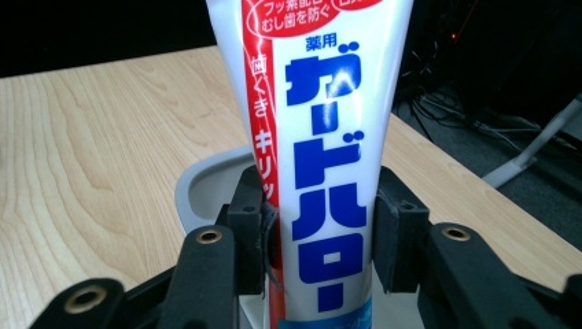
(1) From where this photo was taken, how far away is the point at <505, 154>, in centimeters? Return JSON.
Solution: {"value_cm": 154.2}
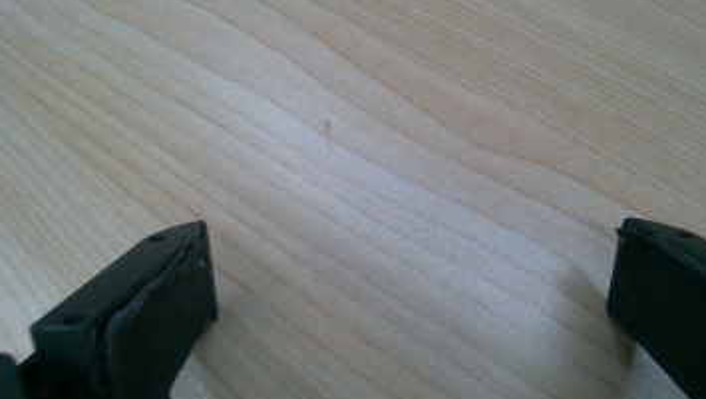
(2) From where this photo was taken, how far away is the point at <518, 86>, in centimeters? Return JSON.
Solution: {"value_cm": 12.9}
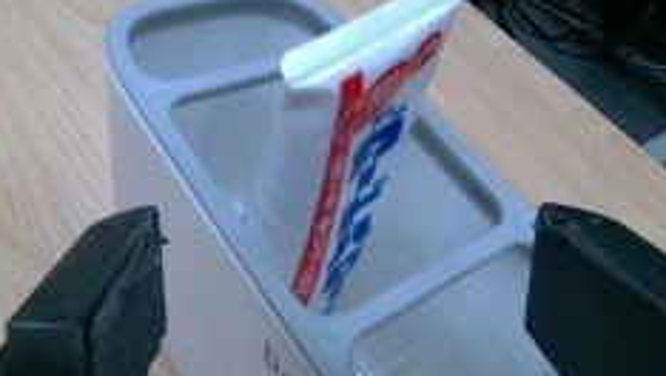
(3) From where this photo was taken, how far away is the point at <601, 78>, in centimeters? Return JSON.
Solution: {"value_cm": 174.6}
